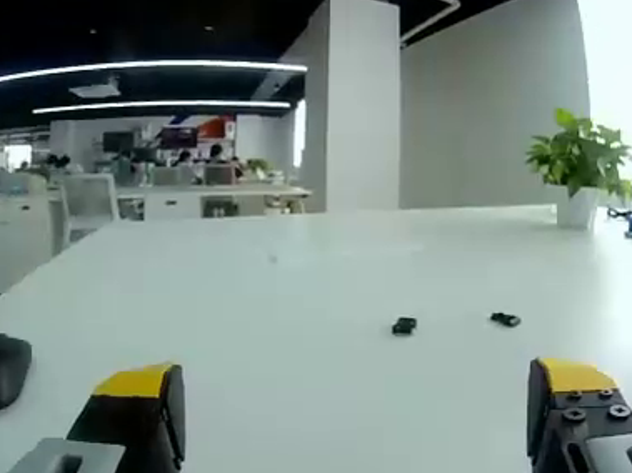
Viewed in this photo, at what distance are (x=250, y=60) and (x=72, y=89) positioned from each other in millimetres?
3053

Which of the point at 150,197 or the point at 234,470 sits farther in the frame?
the point at 150,197

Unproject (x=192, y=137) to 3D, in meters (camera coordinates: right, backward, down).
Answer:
(-1.889, -4.995, -1.457)

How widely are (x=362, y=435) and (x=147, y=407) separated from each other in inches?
6.11

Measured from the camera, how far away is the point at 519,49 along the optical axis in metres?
2.324

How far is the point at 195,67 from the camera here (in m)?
4.716

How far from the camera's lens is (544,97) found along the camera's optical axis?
7.250 feet

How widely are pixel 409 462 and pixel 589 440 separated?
0.136 metres

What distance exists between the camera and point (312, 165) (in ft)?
11.525

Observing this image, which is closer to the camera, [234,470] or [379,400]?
[234,470]

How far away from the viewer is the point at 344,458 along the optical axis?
0.177m

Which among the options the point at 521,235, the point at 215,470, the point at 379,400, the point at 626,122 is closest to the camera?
the point at 215,470

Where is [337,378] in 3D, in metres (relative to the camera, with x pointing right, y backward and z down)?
(0.015, -0.264, 0.113)

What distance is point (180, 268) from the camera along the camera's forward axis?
529 mm

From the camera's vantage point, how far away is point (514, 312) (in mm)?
357

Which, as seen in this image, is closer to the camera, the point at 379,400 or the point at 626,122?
the point at 379,400

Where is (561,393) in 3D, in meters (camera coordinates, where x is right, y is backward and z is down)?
(0.072, -0.081, 0.050)

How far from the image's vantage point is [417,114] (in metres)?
3.742

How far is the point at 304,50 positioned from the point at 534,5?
252.2 cm

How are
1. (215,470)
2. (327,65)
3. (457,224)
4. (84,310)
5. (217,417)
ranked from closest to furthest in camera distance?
(215,470)
(217,417)
(84,310)
(457,224)
(327,65)

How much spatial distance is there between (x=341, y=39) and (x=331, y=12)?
30.5 centimetres

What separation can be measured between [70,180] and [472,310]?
2637 mm

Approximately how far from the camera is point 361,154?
3326 millimetres
